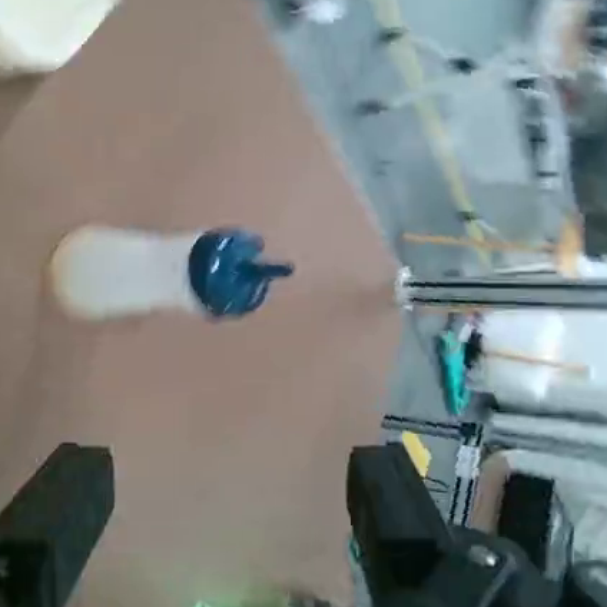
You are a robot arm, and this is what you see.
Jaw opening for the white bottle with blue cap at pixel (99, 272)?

5.2 centimeters or so.

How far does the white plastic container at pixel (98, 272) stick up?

I'd say 13.0 centimeters.

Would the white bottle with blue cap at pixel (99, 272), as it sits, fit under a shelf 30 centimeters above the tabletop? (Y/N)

Y.

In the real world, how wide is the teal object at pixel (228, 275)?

It measures about 6.0 centimeters.

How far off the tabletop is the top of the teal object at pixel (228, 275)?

Its top is 18.0 centimeters up.

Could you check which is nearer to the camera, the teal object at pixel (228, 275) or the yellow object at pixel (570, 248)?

Should be the teal object.

